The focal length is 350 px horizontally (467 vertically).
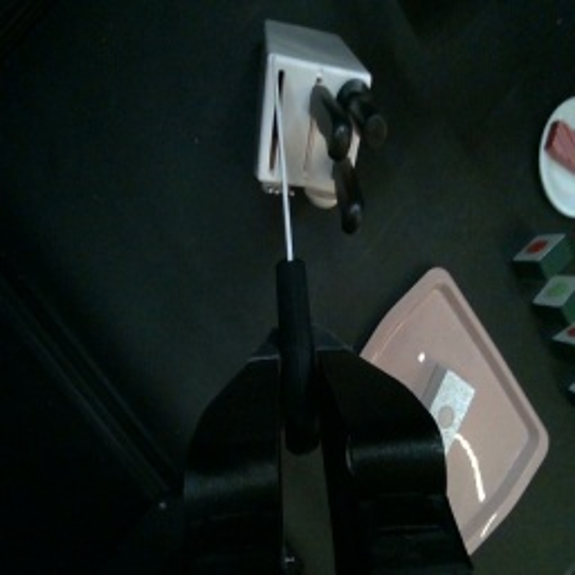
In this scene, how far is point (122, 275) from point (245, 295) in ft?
0.393

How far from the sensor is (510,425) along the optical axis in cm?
38.5

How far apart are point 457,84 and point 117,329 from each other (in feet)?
1.279

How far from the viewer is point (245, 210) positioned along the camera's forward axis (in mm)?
347

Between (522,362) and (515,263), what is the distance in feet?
0.273

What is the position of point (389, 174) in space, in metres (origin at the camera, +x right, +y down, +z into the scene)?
(0.104, -0.089, 0.359)

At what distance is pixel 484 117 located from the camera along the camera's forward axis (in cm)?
36.6

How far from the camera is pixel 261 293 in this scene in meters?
0.353

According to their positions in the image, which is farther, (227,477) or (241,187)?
(241,187)

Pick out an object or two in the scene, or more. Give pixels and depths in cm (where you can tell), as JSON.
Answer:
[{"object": "cleaver", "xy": [288, 236]}, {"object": "table", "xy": [198, 135], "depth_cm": 33.9}]

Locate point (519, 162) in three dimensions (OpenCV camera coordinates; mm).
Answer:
(248, -102, 373)

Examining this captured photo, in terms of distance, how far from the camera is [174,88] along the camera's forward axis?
0.334 m

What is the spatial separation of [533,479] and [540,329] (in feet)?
0.423

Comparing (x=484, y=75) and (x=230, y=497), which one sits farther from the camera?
(x=484, y=75)

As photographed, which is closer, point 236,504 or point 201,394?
point 236,504

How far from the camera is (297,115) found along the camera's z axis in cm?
24.0

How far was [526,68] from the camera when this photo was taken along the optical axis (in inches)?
14.48

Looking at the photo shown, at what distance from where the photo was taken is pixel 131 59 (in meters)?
0.328
